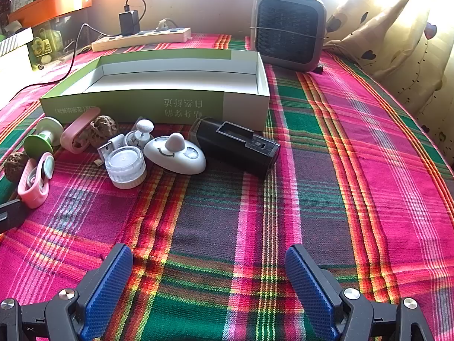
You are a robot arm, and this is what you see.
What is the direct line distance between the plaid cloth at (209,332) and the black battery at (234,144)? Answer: 11.7 centimeters.
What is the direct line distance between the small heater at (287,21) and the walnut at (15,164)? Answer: 38.3 centimeters.
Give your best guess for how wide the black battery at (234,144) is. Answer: 2.8 centimeters.
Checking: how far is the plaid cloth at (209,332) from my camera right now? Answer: 9.2 centimeters.
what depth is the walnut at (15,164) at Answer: 14.5 centimeters.
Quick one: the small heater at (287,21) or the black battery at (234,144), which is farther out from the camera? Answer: The small heater.
